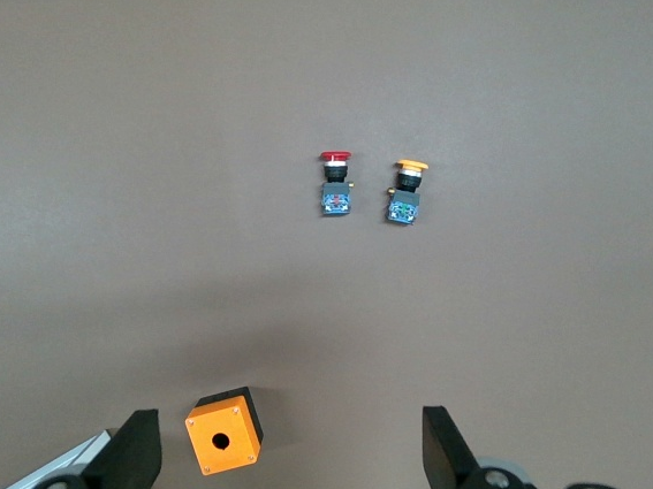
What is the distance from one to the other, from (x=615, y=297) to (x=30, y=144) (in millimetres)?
793

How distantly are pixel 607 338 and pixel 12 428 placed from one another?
2.710ft

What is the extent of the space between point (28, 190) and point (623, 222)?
30.69 inches

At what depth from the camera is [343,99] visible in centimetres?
56.7

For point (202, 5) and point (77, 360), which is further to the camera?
point (77, 360)

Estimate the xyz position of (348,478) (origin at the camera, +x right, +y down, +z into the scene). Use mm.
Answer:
(30, 325, 610)

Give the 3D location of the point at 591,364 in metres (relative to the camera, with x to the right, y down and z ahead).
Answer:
(0.353, 0.160, 0.590)

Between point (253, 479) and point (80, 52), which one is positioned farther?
point (253, 479)

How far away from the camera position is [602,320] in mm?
585

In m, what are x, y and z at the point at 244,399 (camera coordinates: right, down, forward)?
(-0.107, 0.204, 0.577)

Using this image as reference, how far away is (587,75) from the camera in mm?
559

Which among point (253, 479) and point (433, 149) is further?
point (253, 479)

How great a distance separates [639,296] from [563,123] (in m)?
0.247

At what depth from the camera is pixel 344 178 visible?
576 mm

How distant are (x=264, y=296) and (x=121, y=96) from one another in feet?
1.044

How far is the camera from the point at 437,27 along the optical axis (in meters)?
0.557

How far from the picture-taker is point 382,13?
1.826 ft

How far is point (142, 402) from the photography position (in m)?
0.605

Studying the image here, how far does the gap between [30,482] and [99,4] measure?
2.041 feet

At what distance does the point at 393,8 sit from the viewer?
21.89 inches

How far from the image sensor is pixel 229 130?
57.3 centimetres
